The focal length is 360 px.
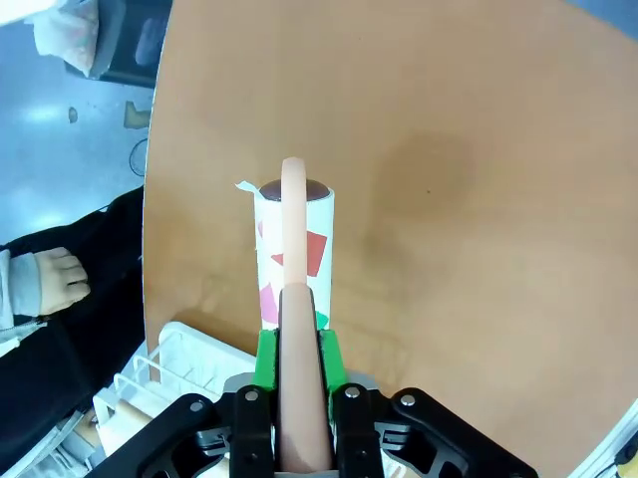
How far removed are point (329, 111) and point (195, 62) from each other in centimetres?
13.5

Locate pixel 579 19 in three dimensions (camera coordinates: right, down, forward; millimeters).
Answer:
(202, -175, 185)

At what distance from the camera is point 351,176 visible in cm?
29.1

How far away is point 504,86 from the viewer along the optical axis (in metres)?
0.228

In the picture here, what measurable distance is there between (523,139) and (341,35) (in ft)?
0.535

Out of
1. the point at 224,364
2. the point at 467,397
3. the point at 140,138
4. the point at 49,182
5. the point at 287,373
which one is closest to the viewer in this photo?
the point at 287,373

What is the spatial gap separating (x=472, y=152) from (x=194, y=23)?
26.6 centimetres

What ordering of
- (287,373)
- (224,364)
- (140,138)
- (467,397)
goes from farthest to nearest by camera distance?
(140,138), (224,364), (467,397), (287,373)

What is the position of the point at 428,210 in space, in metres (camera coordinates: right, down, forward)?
(0.088, -0.028, 0.283)

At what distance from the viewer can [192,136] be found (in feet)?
1.040

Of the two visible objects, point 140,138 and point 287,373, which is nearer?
point 287,373

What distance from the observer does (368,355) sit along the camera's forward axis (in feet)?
1.166

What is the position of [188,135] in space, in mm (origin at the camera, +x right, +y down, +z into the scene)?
(-125, -104, 318)

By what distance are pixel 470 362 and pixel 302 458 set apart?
290 millimetres

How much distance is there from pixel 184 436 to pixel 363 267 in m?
0.246

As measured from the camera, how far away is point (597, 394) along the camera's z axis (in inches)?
11.49

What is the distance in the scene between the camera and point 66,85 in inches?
41.49

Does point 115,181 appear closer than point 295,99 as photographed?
No

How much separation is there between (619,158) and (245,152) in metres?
0.325

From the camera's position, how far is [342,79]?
0.262 metres

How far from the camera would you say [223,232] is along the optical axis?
13.78 inches

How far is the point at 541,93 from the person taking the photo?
220 millimetres

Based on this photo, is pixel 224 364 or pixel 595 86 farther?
pixel 224 364
